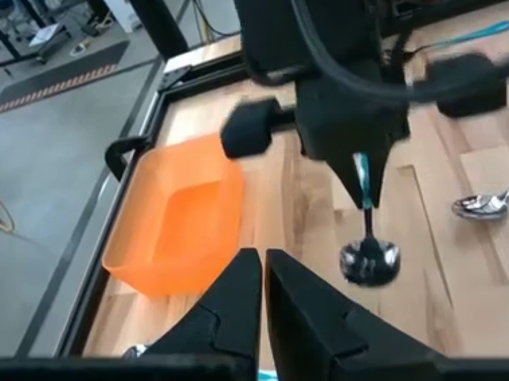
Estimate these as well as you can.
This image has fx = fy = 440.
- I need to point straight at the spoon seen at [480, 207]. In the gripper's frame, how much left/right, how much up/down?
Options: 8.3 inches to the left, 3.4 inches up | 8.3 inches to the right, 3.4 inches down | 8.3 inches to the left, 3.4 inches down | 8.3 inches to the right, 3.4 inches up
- 8.3 inches to the right, 3.4 inches down
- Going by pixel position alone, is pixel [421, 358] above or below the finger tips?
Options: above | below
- below
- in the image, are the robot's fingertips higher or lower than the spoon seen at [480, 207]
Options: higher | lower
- lower
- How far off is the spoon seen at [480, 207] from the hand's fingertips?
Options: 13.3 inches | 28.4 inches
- 13.3 inches
